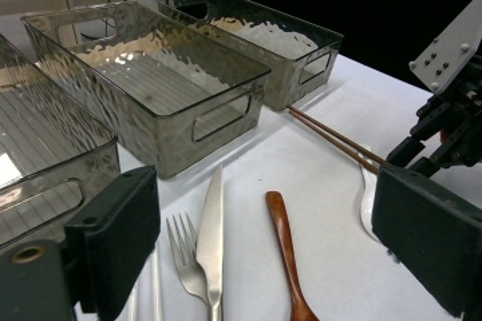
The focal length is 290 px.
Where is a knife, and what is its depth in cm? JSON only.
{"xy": [210, 230], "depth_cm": 23.4}
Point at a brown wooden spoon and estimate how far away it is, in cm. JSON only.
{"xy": [276, 199], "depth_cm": 27.5}
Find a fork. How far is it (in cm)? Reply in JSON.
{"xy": [184, 248], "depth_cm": 22.7}
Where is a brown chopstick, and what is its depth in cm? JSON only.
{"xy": [313, 123], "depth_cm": 38.1}
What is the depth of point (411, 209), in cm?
8.0
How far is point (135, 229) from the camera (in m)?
0.08
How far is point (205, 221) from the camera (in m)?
0.24
